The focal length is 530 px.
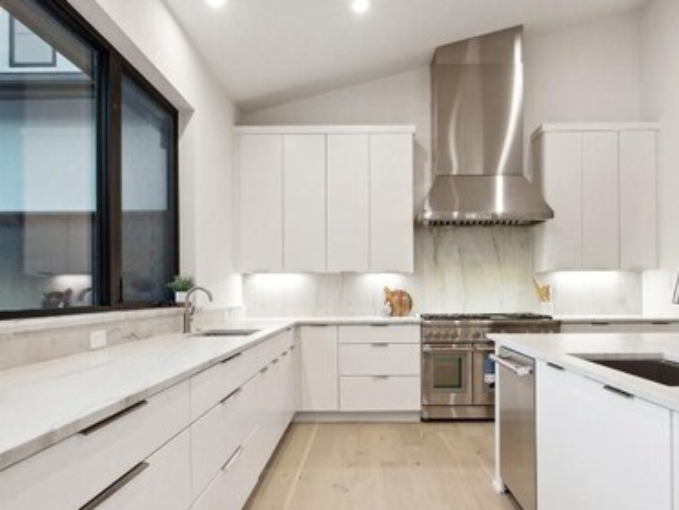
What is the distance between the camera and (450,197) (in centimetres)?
458

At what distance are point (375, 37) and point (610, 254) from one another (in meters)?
2.65

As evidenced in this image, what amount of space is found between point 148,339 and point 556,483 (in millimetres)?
2068

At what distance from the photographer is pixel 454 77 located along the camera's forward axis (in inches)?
189

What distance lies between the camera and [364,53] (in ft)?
14.6

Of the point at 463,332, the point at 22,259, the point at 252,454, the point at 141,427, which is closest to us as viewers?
the point at 141,427

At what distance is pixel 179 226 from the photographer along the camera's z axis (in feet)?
12.2

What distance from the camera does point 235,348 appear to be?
7.46 ft

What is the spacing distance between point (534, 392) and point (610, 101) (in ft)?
12.5

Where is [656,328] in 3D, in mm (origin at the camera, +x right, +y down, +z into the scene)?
(2553, 602, 4134)

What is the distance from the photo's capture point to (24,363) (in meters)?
1.85

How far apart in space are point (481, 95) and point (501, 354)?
2.86 m

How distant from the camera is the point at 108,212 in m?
2.74

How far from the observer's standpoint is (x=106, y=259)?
2.72 m

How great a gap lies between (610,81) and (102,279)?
4.71 metres

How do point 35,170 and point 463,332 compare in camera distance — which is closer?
point 35,170

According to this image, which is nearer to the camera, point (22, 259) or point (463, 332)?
point (22, 259)

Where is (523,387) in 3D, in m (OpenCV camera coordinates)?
(0.85, 0.61, 2.35)

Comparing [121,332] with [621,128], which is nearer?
[121,332]

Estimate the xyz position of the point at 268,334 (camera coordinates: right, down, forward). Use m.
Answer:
(-0.41, 0.48, 3.09)

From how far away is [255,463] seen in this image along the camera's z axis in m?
2.70

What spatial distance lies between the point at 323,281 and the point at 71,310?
2.75 metres

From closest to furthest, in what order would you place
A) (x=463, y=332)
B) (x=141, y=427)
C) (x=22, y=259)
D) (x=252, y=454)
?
(x=141, y=427) → (x=22, y=259) → (x=252, y=454) → (x=463, y=332)
